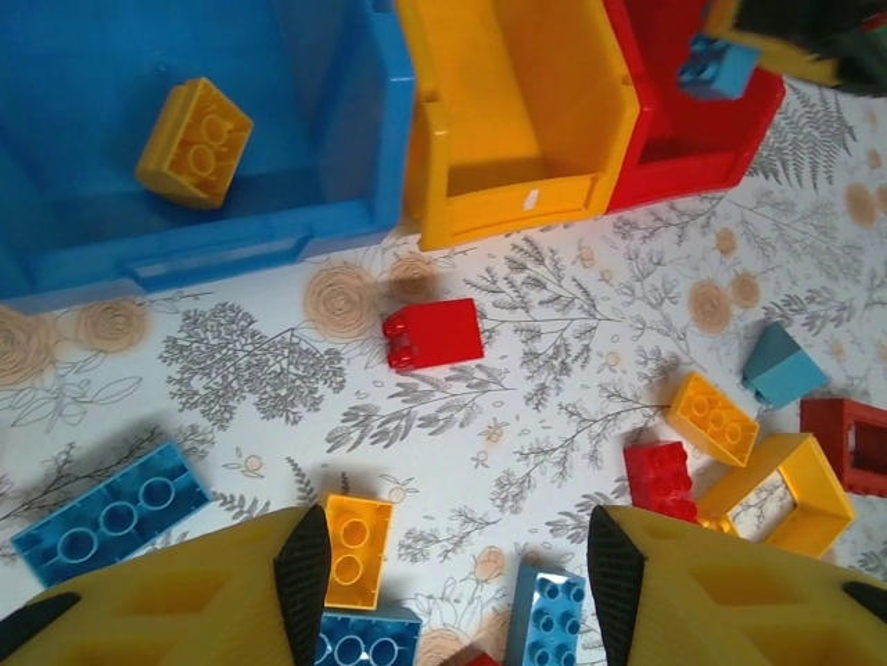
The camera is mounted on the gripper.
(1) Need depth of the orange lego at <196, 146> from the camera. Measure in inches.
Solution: 9.3 in
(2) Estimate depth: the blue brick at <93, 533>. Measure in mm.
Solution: 211 mm
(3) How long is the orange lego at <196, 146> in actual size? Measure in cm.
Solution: 5.3 cm
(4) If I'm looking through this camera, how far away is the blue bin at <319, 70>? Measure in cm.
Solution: 24.7 cm
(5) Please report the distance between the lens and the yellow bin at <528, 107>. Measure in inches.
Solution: 13.5 in
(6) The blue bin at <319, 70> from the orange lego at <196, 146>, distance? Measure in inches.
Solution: 2.6 in
